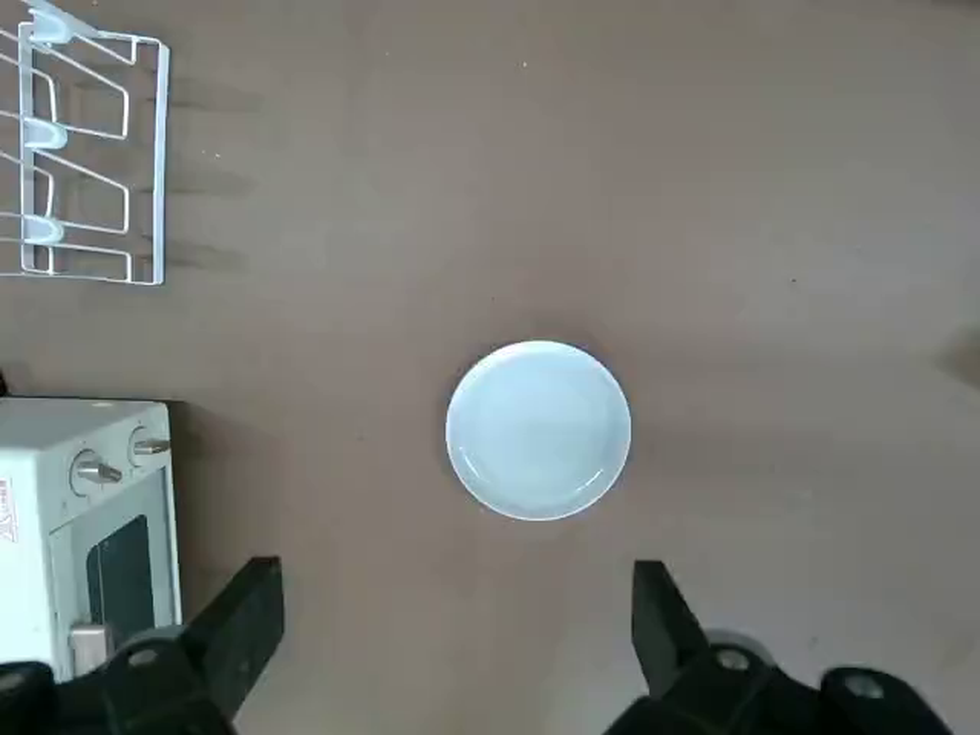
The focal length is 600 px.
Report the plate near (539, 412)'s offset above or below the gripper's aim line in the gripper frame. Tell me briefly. The gripper should go 0.043 m down.
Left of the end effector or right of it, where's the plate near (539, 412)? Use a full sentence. The side of the gripper that the plate near (539, 412) is on is the right.
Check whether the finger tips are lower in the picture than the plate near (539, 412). Yes.
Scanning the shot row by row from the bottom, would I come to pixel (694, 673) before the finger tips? Yes.
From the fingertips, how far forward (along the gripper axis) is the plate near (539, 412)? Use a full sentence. For the fingertips to be even with the plate near (539, 412), the arm must advance 0.443 m.
